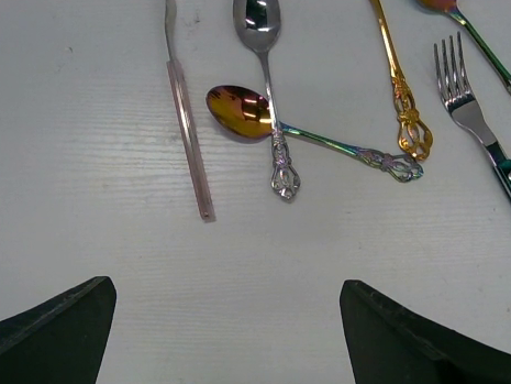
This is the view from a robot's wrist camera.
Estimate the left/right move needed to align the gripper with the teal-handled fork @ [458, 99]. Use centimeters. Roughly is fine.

17 centimeters right, more or less.

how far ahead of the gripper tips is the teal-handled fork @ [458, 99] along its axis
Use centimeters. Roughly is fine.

Close to 20 centimeters.

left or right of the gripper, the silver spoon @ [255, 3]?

Confirmed: right.

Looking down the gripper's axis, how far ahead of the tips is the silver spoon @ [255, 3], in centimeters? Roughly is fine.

Estimated 24 centimeters.

